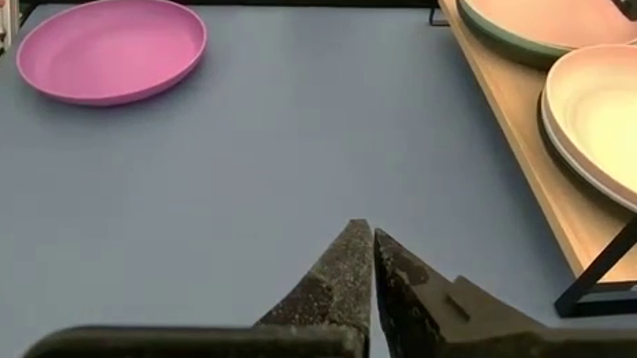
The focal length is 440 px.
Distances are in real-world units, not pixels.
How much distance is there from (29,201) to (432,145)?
354mm

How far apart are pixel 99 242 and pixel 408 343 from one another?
0.32m

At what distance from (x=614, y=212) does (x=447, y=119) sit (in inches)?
7.00

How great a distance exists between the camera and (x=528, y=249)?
35.3 cm

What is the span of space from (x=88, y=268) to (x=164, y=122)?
0.16 m

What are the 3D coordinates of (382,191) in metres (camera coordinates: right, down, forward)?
(0.055, 0.011, 0.384)

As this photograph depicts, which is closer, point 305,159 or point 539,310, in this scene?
point 539,310

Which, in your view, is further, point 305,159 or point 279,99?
point 279,99

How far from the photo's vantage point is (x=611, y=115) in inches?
13.70

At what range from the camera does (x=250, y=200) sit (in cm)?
37.3

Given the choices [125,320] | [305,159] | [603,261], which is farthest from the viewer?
[305,159]

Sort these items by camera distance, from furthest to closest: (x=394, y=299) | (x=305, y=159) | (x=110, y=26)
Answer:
(x=110, y=26) > (x=305, y=159) > (x=394, y=299)

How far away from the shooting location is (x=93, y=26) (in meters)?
0.51

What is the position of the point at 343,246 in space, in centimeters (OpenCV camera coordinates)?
(0.5, 1.3, 8.9)

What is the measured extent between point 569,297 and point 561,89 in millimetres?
156

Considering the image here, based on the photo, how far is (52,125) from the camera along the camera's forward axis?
1.372ft

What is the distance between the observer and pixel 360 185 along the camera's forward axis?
388mm

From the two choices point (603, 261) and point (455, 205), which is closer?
point (603, 261)

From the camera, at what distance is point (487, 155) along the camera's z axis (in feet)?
1.37

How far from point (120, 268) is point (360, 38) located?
1.215 ft

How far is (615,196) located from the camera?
0.920ft

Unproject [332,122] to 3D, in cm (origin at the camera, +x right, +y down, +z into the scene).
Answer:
(1.4, -5.6, 43.7)

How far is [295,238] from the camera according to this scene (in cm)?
35.0
